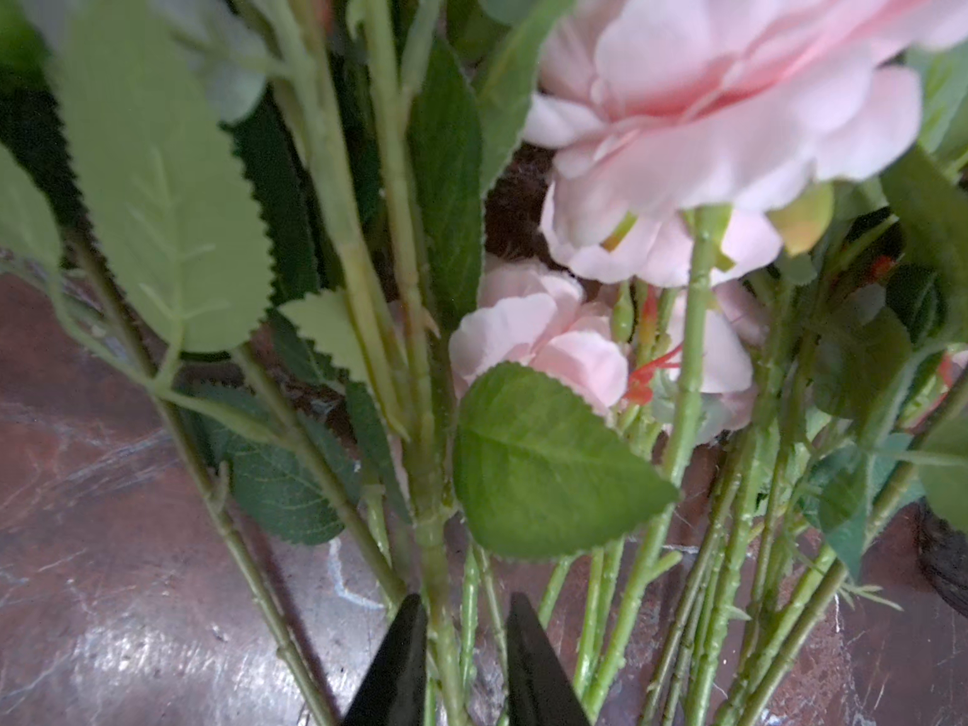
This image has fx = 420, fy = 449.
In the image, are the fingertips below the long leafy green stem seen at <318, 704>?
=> No.
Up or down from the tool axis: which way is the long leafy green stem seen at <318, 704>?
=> Go down.
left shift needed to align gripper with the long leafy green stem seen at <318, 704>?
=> yes
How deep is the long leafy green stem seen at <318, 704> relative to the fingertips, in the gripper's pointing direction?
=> Estimated 1.4 centimeters.
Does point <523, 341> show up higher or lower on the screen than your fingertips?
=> In the picture, point <523, 341> appears higher than the fingertips.
